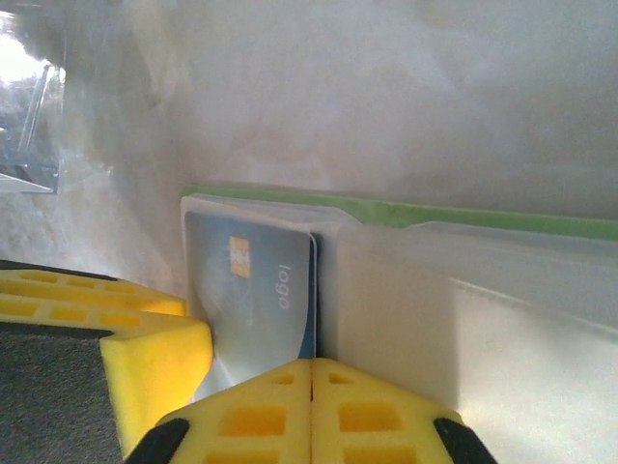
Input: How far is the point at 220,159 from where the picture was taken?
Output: About 0.114 m
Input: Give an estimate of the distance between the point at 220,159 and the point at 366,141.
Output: About 0.052 m
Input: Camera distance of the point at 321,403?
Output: About 0.069 m
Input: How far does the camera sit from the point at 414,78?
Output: About 0.070 m
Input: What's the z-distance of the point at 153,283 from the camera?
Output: About 0.162 m
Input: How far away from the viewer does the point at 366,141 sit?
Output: About 0.079 m
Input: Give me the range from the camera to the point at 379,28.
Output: About 0.073 m
